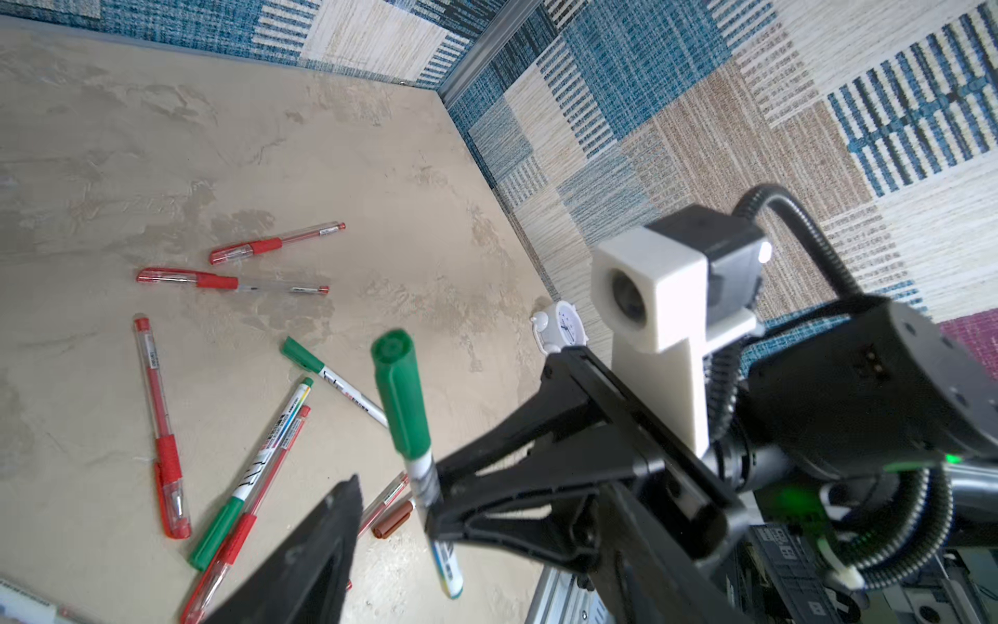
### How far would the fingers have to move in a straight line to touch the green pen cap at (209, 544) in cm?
26.0 cm.

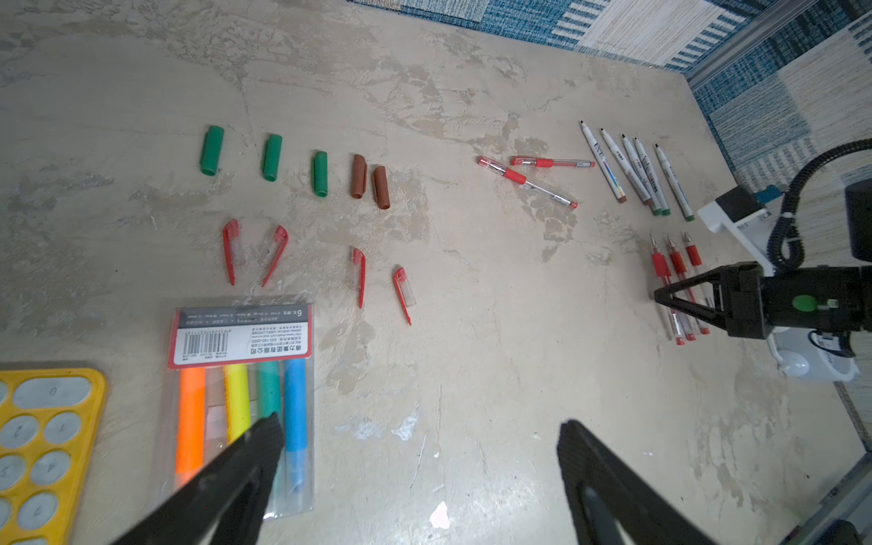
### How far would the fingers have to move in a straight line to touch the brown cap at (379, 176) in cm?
25.8 cm.

